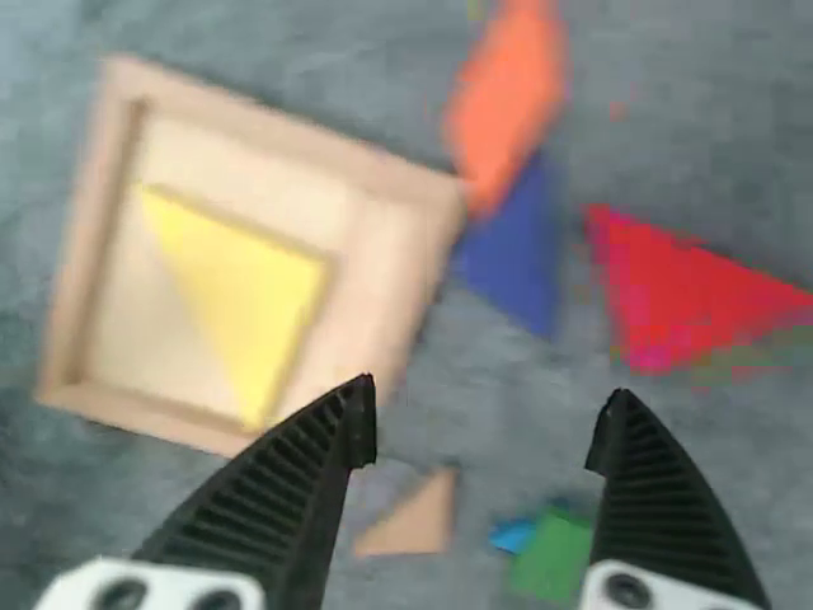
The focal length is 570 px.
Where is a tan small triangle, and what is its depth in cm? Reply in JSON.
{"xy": [412, 514], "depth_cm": 22.5}
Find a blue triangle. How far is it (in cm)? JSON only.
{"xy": [513, 248], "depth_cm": 19.5}
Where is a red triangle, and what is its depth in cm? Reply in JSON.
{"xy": [681, 299], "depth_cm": 20.2}
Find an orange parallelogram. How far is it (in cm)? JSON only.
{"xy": [508, 94], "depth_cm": 18.4}
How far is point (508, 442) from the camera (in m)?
0.23
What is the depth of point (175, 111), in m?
0.19
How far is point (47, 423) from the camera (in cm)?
22.1
